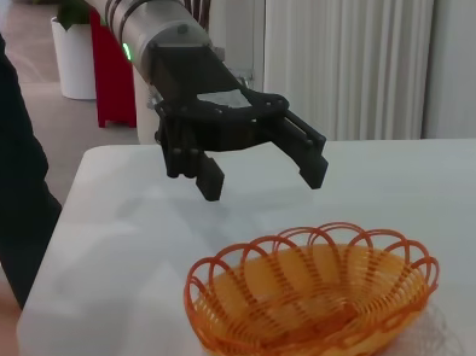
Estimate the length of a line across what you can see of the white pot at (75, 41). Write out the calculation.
Physical size ~ 34.3 cm
Edges: (71, 26), (77, 97)
Size in the image = sqrt((77 - 71)**2 + (97 - 26)**2) = 71 px
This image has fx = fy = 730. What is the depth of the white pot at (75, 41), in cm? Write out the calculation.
Depth = focal length * physical size / size in the image = 730 * 34.3 / 71 = 352.7 cm
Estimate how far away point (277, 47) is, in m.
2.03
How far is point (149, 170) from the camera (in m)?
0.76
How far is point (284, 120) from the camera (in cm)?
44.1
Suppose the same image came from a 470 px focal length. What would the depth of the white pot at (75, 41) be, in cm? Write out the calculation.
Depth = focal length * physical size / size in the image = 470 * 34.3 / 71 = 227.1 cm
